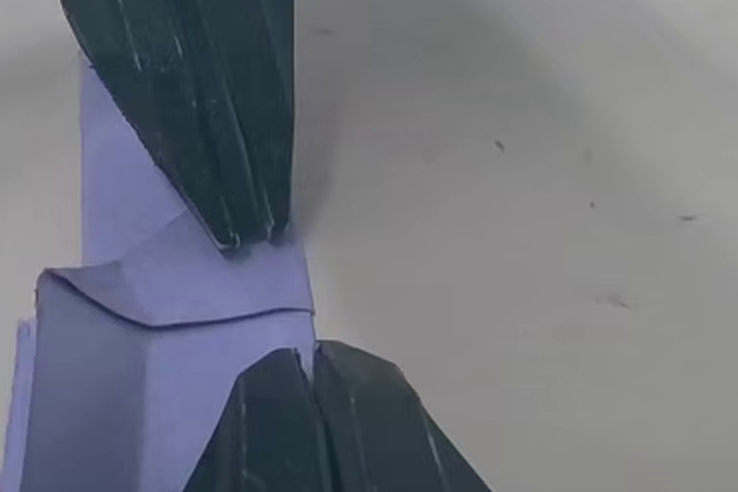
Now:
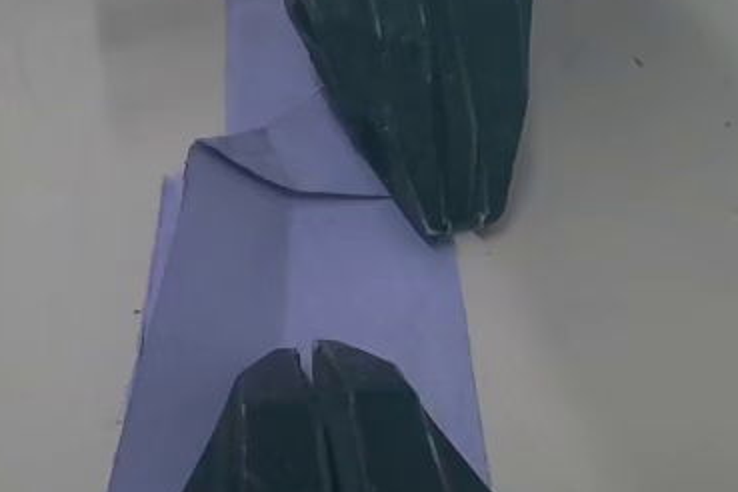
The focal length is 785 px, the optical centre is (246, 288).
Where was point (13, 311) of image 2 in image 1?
out of view
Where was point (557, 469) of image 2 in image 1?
out of view
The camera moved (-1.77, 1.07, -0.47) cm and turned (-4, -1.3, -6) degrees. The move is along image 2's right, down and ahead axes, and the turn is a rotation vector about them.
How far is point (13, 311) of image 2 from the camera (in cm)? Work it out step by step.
Match in image 1: out of view, so can't triangulate
Depth by eye ≈ 11.2 cm
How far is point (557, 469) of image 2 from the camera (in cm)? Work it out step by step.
Match in image 1: out of view, so can't triangulate
Depth by eye ≈ 9.2 cm
